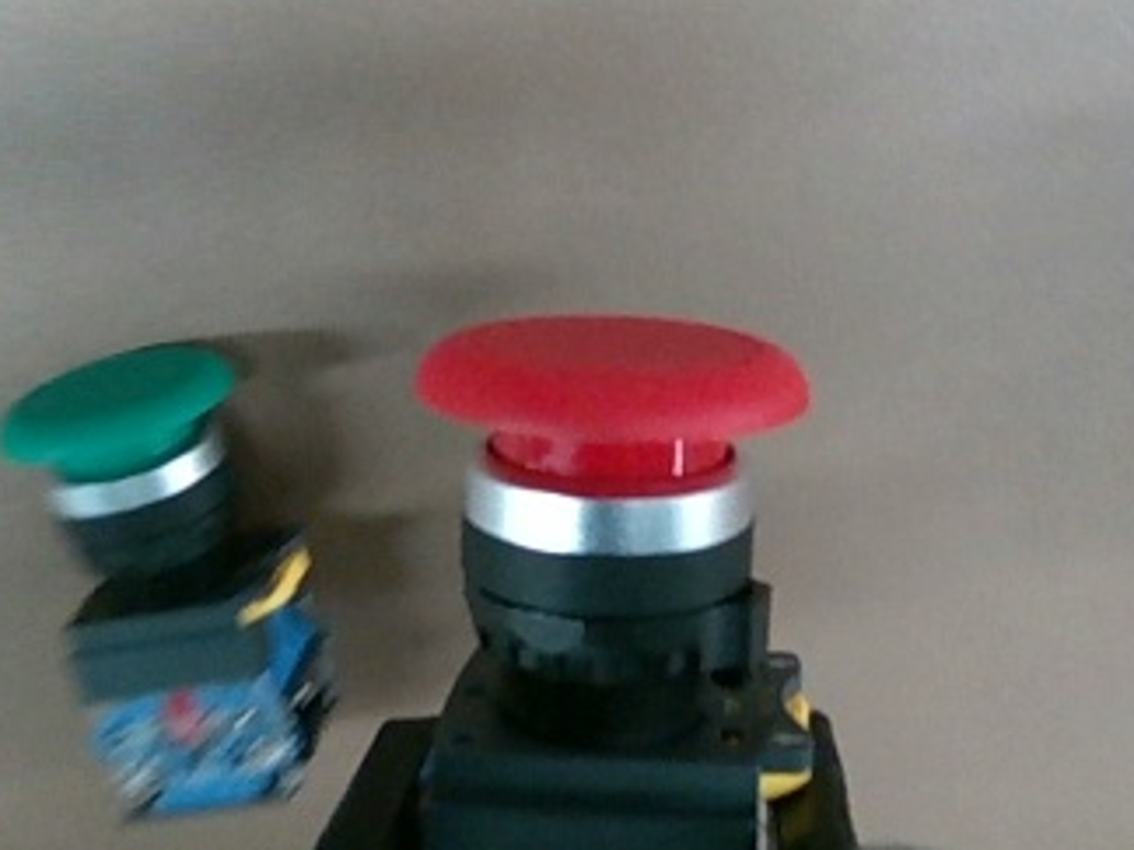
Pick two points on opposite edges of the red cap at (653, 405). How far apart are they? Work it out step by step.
Real size: about 3.8 cm
Opposite edges: (432, 405), (806, 405)
Size in pixels = 806 - 432 = 374 px
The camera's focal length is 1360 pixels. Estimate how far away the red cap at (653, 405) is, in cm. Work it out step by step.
Distance = focal length * real size / size in pixels = 1360 * 3.8 / 374 = 13.8 cm
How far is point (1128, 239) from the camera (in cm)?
23.7
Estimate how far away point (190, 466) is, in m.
0.23
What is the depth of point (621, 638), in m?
0.13
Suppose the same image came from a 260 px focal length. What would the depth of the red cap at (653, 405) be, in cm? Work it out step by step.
Distance = focal length * real size / size in pixels = 260 * 3.8 / 374 = 2.6 cm
